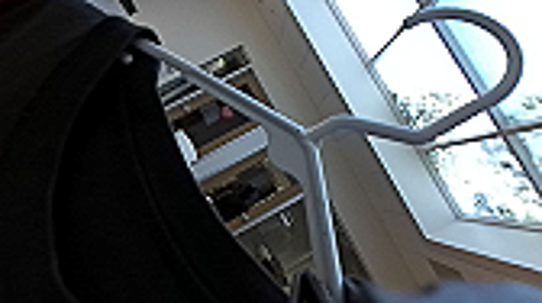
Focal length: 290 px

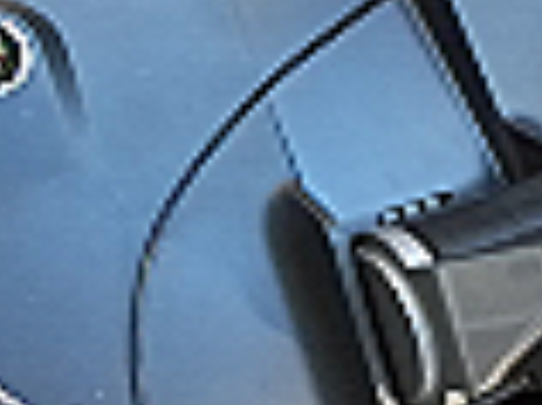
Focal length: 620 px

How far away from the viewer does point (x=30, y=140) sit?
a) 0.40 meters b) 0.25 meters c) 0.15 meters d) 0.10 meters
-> a
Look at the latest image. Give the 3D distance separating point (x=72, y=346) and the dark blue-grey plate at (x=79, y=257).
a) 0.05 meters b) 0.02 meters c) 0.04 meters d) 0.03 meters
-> a
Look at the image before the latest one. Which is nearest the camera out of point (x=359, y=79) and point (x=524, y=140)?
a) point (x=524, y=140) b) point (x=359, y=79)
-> a
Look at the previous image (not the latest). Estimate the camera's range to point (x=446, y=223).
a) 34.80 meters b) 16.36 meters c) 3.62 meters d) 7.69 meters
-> c
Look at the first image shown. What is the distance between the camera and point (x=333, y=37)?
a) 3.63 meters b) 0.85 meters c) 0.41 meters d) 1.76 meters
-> a
